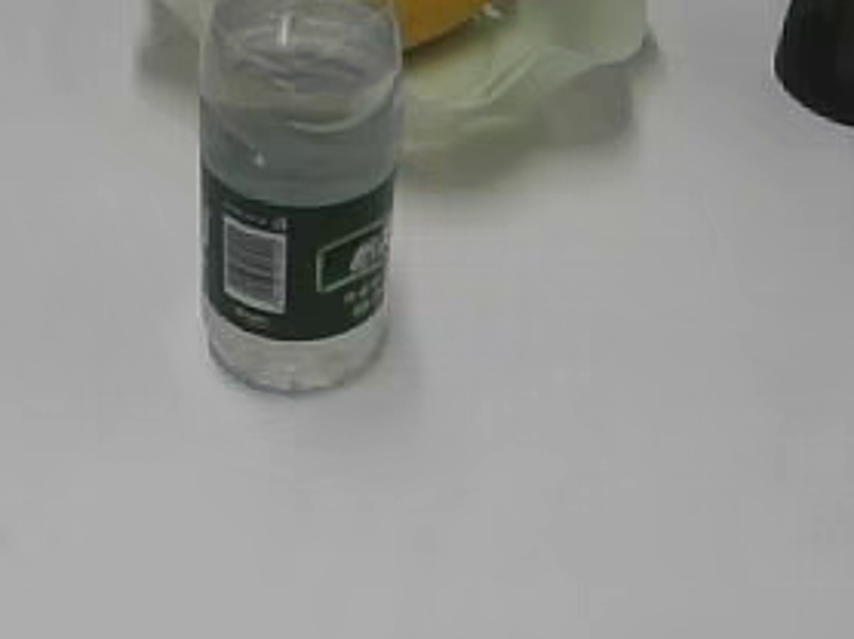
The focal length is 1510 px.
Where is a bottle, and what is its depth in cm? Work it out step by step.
Pixel: (302, 44)
Endpoints: (204, 98), (400, 98)
Size in the image = 400 - 204 = 196 px
Real size ≈ 5.2 cm
Distance = focal length * real size / size in the image = 1510 * 5.2 / 196 = 40.1 cm
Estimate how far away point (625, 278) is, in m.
0.520
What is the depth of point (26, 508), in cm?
43.0
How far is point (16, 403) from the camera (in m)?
0.458
